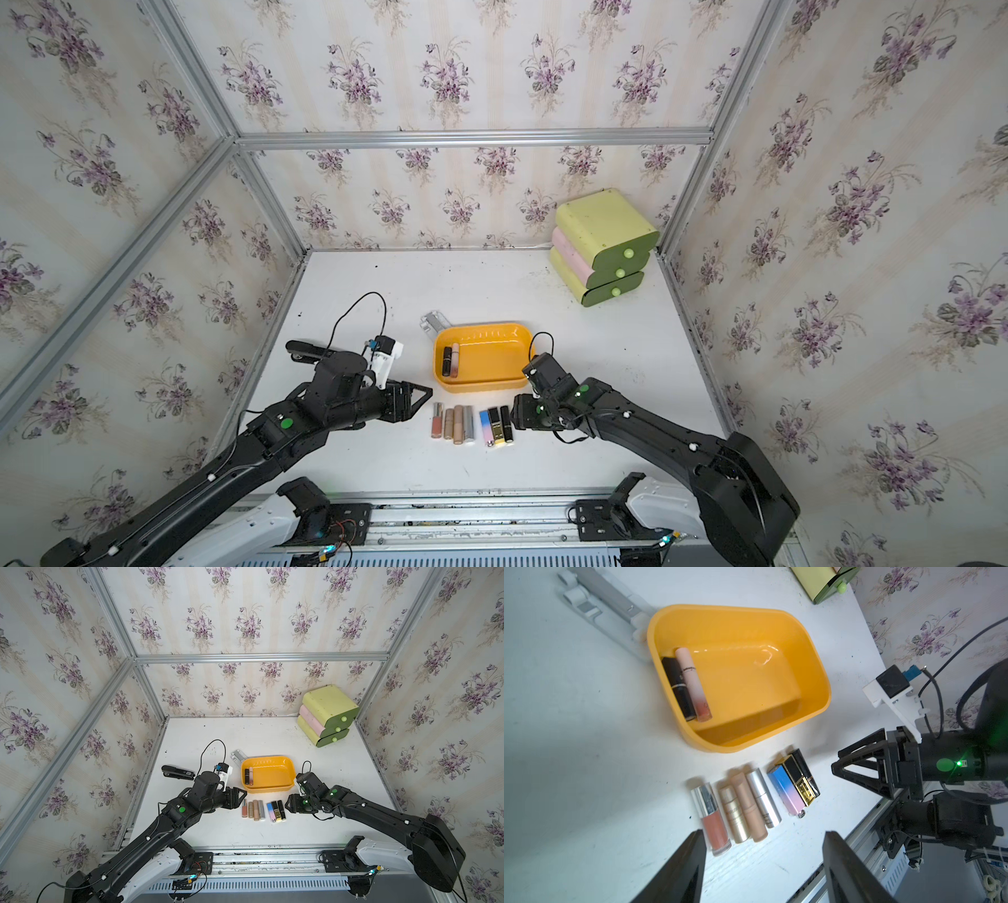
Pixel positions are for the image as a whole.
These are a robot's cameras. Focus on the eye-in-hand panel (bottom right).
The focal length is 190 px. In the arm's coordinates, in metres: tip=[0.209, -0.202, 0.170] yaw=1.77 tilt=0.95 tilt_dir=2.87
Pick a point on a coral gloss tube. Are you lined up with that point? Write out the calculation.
Coral gloss tube: pixel (713, 825)
Going straight down, the gripper lands at: (701, 822)
Offset right in the picture ≈ 0.013 m
Offset up in the picture ≈ -0.003 m
Picture right, in the arm's axes = (cos(yaw), sin(yaw)) = (cos(1.77), sin(1.77)) = (-0.198, 0.980)
Picture up, in the arm's axes = (-sin(yaw), cos(yaw)) = (-0.980, -0.198)
Move = offset right × picture right + offset up × picture up = 0.013 × (-0.198, 0.980) + (-0.003) × (-0.980, -0.198) = (0.000, 0.013) m
New position = tip + move = (0.209, -0.202) + (0.000, 0.013) = (0.209, -0.189) m
Distance to move = √(0.000² + 0.013²) = 0.013 m
Lined up (within 0.02 m)? 0.013 < 0.02, so yes
